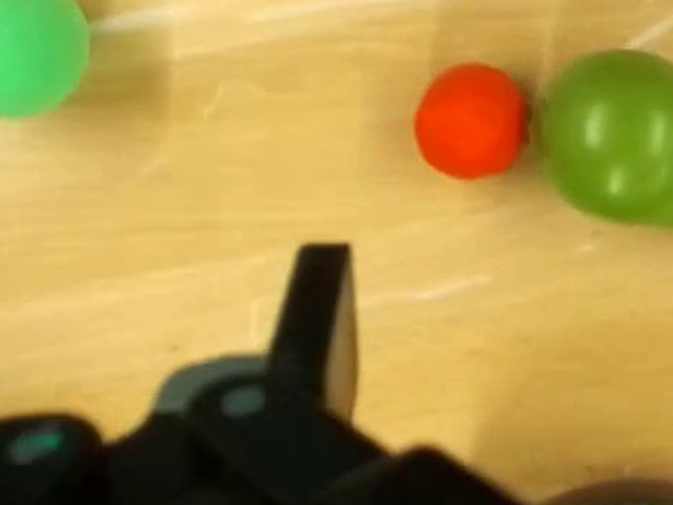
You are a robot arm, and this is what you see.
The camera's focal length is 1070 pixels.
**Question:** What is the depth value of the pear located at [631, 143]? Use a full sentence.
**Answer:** The camera sees the pear located at [631, 143] at a depth of 37.5 cm.

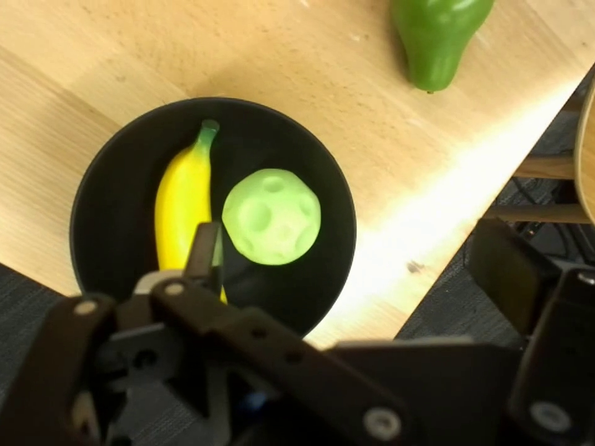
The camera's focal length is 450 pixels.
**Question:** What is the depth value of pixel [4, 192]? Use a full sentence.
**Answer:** The camera sees pixel [4, 192] at a depth of 30.0 cm.

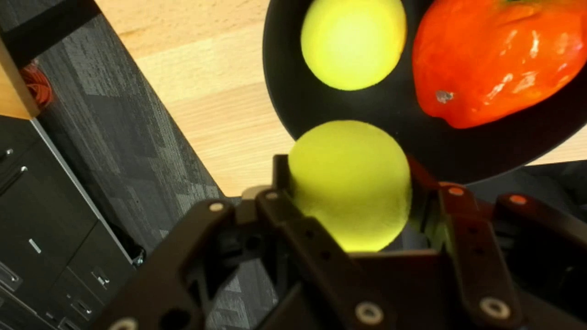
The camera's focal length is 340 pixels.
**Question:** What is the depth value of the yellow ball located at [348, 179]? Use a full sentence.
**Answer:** The camera sees the yellow ball located at [348, 179] at a depth of 13.3 cm.

